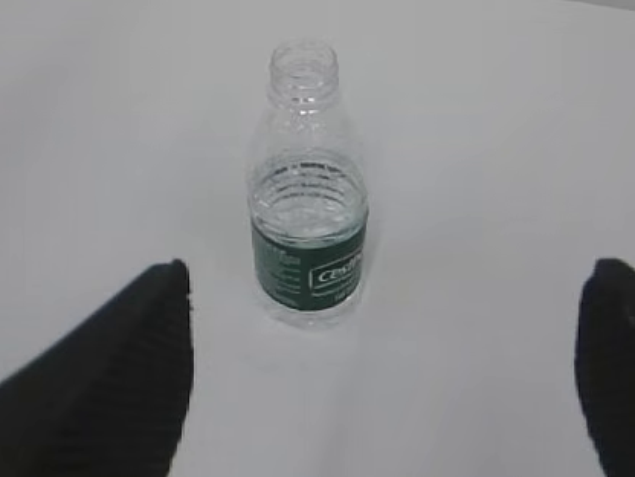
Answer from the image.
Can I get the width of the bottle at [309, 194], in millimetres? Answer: 55 mm
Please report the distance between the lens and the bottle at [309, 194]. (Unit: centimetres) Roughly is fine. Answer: 35 cm
